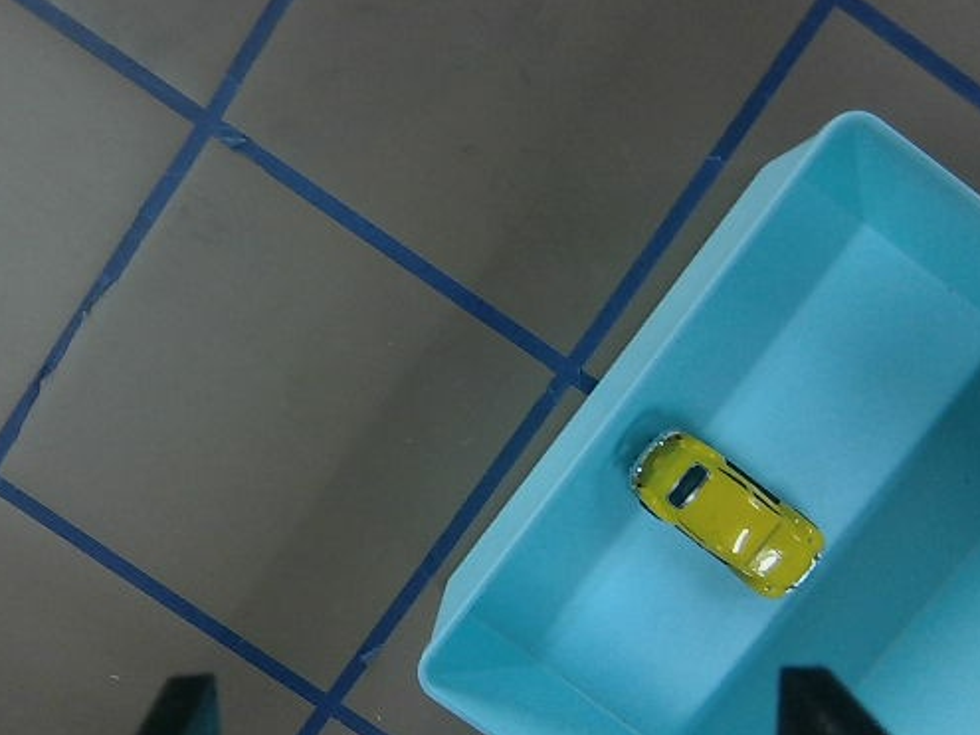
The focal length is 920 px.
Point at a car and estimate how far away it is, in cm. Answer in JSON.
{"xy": [686, 482], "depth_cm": 47.6}
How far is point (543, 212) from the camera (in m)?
0.496
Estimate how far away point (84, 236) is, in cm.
50.9
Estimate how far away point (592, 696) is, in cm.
52.8
